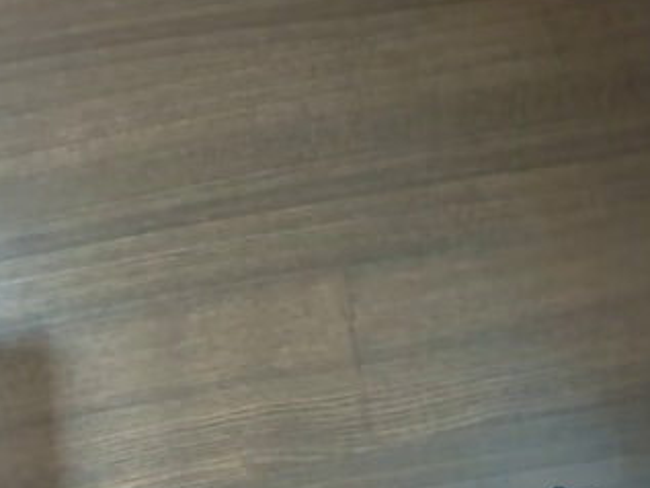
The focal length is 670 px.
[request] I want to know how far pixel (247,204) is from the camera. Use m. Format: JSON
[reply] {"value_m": 0.41}
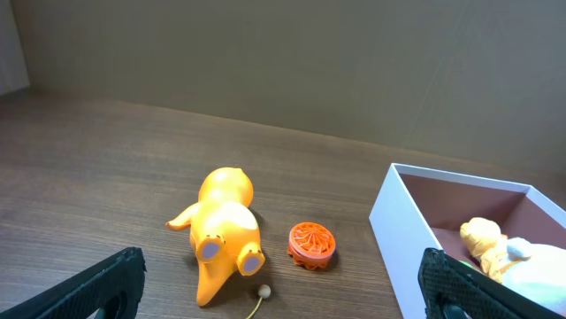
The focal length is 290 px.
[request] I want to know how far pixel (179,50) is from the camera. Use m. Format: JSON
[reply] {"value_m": 0.56}
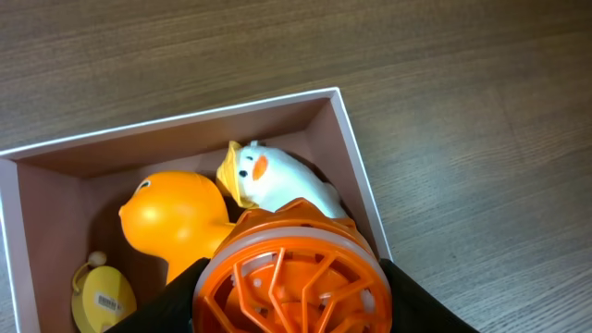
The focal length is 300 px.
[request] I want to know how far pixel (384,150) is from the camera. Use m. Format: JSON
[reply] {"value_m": 0.29}
